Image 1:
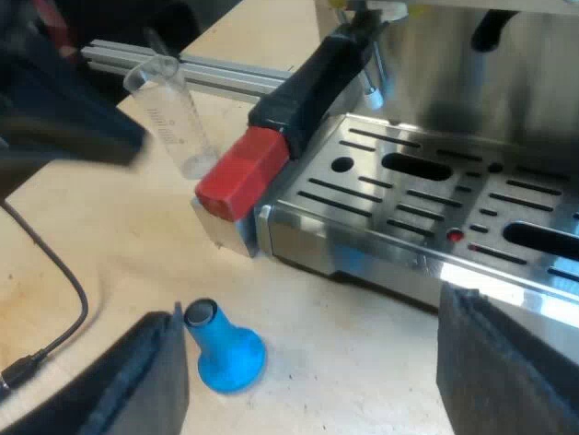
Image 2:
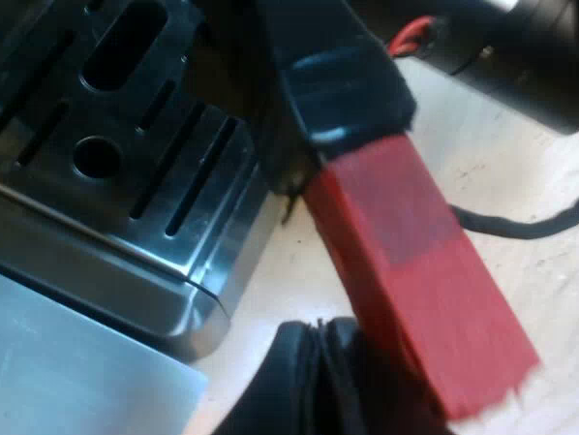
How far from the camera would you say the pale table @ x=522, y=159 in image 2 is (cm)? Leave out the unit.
35.8

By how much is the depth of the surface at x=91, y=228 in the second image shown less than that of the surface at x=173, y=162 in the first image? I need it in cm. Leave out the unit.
39.8

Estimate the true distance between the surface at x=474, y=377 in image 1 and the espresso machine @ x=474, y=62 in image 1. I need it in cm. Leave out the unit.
34.0

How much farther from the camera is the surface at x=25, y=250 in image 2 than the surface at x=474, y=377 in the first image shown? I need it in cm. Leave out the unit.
12.4

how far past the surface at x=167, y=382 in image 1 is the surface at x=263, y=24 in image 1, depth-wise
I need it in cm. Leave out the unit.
69.6

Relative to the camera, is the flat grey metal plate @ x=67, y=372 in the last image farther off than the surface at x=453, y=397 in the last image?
yes

